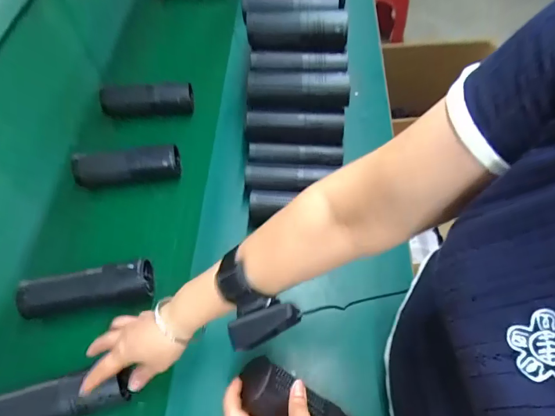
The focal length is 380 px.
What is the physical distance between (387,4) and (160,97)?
6.675 feet

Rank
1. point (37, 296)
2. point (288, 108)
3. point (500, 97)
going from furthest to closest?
point (288, 108) > point (37, 296) > point (500, 97)

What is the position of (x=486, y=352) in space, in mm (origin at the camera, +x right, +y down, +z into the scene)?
(116, 81, 200)

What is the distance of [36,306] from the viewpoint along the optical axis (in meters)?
0.541

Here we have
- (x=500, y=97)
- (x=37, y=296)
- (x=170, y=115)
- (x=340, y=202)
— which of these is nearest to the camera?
(x=500, y=97)

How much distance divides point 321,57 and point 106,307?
52.2cm

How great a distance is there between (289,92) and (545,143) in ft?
1.499

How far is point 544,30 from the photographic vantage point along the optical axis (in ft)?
0.655

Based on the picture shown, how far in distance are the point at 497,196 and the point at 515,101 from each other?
56 mm

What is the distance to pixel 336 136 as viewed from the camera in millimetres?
642

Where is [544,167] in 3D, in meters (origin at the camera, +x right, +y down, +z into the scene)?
(0.143, -0.022, 0.189)

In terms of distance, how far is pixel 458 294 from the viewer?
0.221 m

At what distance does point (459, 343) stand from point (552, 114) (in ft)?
0.460

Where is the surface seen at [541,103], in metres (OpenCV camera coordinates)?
(0.145, -0.058, 0.195)

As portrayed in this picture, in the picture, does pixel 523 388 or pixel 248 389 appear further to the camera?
pixel 248 389

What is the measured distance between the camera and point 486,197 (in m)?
0.222

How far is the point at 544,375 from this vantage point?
176mm

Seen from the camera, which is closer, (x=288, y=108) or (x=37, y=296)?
(x=37, y=296)

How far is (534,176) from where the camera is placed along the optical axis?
0.635 ft

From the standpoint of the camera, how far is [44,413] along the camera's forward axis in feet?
1.534

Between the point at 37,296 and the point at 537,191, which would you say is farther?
the point at 37,296

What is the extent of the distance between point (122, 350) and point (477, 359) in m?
0.368

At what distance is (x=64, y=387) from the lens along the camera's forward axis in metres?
0.480
